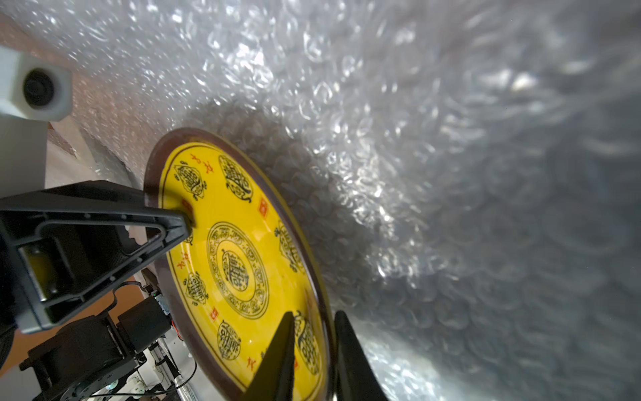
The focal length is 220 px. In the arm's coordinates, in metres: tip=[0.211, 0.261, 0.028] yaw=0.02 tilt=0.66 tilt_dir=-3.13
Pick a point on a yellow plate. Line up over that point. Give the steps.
Yellow plate: pixel (239, 243)
Where the gripper would land: (341, 292)
Error right in the image: about -0.063 m
Error up in the image: about 0.006 m
Image right, in the arm's axes = (cos(yaw), sin(yaw)) = (cos(0.02), sin(0.02)) = (1.000, 0.020)
Image up, in the arm's axes = (-sin(yaw), cos(yaw)) = (-0.020, 1.000)
Move = error right * image right + error up * image up = -0.063 * (1.000, 0.020) + 0.006 * (-0.020, 1.000) = (-0.063, 0.005) m
Target = tip + move = (0.211, 0.261) + (-0.063, 0.005) = (0.148, 0.266) m
Length of the move = sqrt((-0.063)^2 + 0.005^2) = 0.063 m
Lined up already (within 0.02 m)? 0.063 >= 0.02, so no
